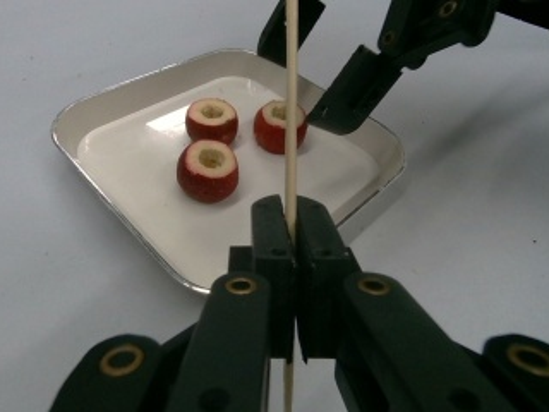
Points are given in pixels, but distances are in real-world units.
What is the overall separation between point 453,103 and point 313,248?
0.258 metres

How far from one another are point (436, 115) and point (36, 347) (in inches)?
10.78

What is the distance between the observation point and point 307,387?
0.442ft

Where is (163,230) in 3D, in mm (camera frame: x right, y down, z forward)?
(-52, 12, 170)

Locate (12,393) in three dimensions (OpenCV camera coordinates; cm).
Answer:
(-9.0, 6.4, 12.0)

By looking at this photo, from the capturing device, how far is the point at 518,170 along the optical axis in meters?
0.244

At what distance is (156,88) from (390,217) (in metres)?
0.159

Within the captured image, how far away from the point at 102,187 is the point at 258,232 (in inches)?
5.03

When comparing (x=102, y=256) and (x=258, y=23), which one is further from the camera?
(x=258, y=23)

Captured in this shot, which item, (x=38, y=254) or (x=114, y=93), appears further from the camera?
(x=114, y=93)

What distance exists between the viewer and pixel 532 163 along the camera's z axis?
250mm

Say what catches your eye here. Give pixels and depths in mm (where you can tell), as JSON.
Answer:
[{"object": "tray", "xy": [107, 95], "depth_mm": 207}, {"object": "thin wooden skewer", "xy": [292, 103]}]

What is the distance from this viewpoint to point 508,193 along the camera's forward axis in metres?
0.228

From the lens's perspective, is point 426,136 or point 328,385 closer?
point 328,385

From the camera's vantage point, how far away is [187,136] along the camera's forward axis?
0.216 metres

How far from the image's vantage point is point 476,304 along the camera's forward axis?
17.4 cm

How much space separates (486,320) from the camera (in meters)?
0.169

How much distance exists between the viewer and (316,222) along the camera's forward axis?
0.291 ft
